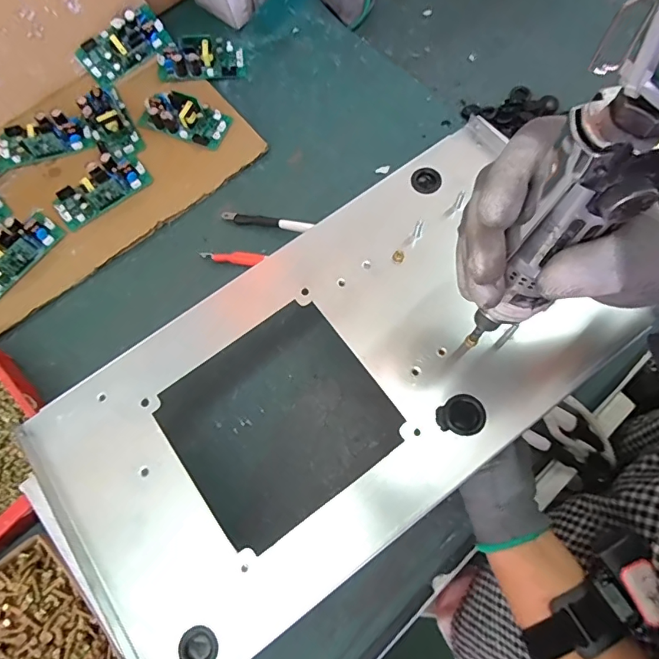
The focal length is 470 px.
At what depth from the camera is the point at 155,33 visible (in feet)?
2.099

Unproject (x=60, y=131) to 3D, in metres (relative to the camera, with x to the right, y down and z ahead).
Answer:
(-0.346, -0.254, 0.604)

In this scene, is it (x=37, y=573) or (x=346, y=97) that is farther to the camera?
(x=346, y=97)

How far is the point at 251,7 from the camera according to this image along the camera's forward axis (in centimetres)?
65.1

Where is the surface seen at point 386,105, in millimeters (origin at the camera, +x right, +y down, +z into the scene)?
(75, -295, 621)

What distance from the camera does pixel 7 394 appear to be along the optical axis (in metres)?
0.470

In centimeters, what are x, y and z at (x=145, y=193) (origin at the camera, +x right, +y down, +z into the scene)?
(-23.2, -17.1, 59.3)

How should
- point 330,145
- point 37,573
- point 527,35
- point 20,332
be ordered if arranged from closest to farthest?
point 37,573 → point 20,332 → point 330,145 → point 527,35

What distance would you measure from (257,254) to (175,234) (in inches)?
4.31

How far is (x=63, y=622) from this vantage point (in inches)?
16.07

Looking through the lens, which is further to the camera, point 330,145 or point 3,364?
point 330,145

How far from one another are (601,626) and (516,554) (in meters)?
0.061

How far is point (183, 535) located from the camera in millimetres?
337

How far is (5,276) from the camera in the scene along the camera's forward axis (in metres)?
0.550

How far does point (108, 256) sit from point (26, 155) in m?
0.187

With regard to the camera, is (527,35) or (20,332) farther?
(527,35)

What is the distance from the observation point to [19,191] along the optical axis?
0.601m

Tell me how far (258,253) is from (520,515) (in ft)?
1.253

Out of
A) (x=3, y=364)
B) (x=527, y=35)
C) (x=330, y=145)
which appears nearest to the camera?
(x=3, y=364)

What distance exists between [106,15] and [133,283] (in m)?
0.374

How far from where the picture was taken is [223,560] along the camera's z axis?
0.346 meters

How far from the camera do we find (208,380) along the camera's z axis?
0.505 meters

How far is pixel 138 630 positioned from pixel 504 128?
25.22 inches
